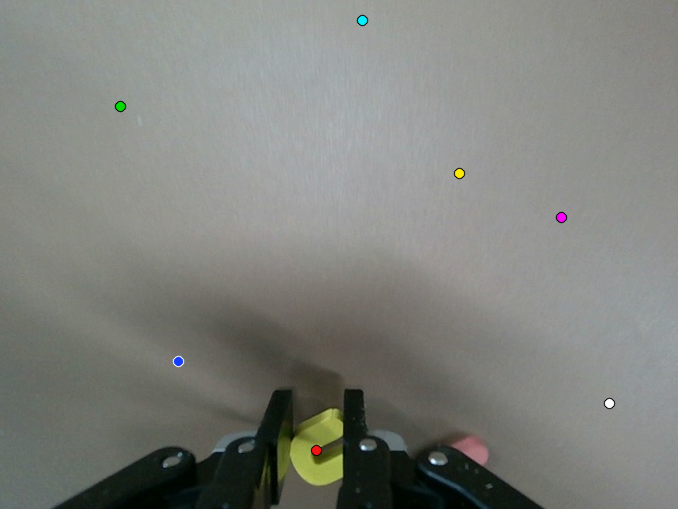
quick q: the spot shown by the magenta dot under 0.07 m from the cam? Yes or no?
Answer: no
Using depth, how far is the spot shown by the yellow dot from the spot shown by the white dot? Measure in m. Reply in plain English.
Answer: The spot shown by the yellow dot and the spot shown by the white dot are 0.114 m apart.
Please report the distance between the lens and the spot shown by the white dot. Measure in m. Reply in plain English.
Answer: The z-distance from the camera to the spot shown by the white dot is 0.168 m.
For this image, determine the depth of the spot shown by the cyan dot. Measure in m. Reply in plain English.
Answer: From the lens, the spot shown by the cyan dot is about 0.152 m away.
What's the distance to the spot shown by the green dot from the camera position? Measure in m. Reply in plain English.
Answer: The camera is separated from the spot shown by the green dot by 0.153 m.
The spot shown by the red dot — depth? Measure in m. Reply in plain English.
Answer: In this image, the depth of the spot shown by the red dot is roughly 0.153 m.
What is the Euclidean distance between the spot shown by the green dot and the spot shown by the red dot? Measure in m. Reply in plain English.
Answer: The direct distance between the spot shown by the green dot and the spot shown by the red dot works out to 0.148 m.
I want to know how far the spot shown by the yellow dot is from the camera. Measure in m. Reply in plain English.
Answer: As far as I can tell, the spot shown by the yellow dot is 0.158 m from the camera.
